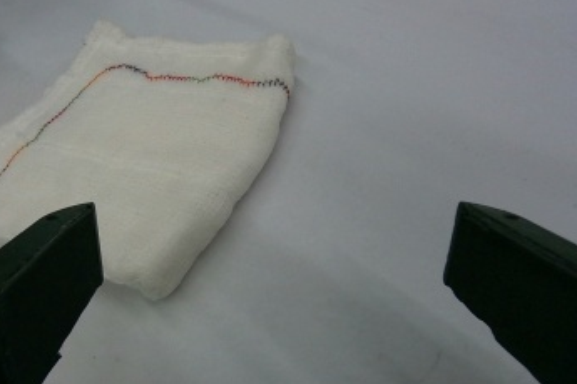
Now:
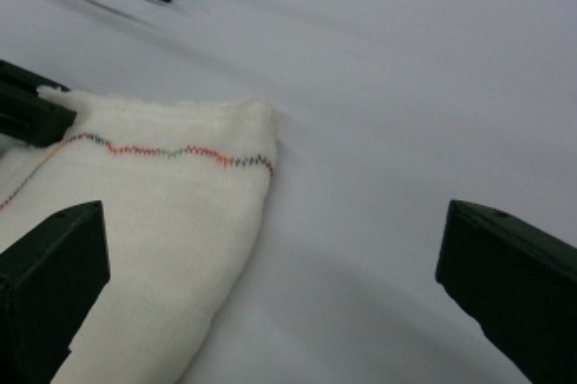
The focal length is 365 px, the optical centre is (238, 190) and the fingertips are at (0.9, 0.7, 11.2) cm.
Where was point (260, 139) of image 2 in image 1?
[278, 66]
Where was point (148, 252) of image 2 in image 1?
[180, 150]
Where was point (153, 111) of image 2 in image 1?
[184, 47]
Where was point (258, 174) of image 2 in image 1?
[276, 93]
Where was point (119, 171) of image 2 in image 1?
[155, 92]
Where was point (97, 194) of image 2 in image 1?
[136, 109]
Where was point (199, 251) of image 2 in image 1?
[225, 149]
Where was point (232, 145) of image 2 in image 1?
[253, 71]
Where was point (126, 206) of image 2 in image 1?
[162, 117]
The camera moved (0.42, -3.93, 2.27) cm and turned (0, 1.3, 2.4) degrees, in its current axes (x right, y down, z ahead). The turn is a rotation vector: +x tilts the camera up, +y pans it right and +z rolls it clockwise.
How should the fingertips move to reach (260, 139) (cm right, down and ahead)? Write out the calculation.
Same point in image 1: (278, 66)
Lens distortion: small
Corrected for the turn = (278, 66) rotated by (0, -1.3, -2.4) degrees = (264, 65)
Parallax in y = 65 − 139 = -74 px
Pixels from centre = 65 − 190 = -125 px
Depth = (focal length × move down − pixels from centre × move ahead) ÷ parallax = (365 × (-3.93) − (-125) × 2.27) ÷ (-74) = (-1434.45 − (-283.75)) ÷ (-74) = -1150.7 ÷ (-74) = 15.6 cm
Right of the camera = (x − centre x) × depth ÷ focal length = (260 − 238) × 15.6 ÷ 365 = 0.9 cm
Down from the camera = (y − centre y) × depth ÷ focal length = (139 − 190) × 15.6 ÷ 365 = -2.2 cm
From the fingertips = (right, down, depth) − fingertips = (0.9, -2.2, 15.6) − (0.9, 0.7, 11.2) = (0.0, -2.9, 4.4) cm
Between the fingers? no
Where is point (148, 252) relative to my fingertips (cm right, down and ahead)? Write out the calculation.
Same point in image 1: (180, 150)
Lens distortion: small
Corrected for the turn = (180, 150) rotated by (0, -1.3, -2.4) degrees = (170, 152)
Parallax in y = 152 − 252 = -100 px
Pixels from centre = 152 − 190 = -38 px
Depth = (focal length × move down − pixels from centre × move ahead) ÷ parallax = (365 × (-3.93) − (-38) × 2.27) ÷ (-100) = (-1434.45 − (-86.26)) ÷ (-100) = -1348.19 ÷ (-100) = 13.5 cm
Right of the camera = (x − centre x) × depth ÷ focal length = (148 − 238) × 13.5 ÷ 365 = -3.3 cm
Down from the camera = (y − centre y) × depth ÷ focal length = (252 − 190) × 13.5 ÷ 365 = 2.3 cm
From the fingertips = (right, down, depth) − fingertips = (-3.3, 2.3, 13.5) − (0.9, 0.7, 11.2) = (-4.2, 1.6, 2.3) cm
Between the fingers? no
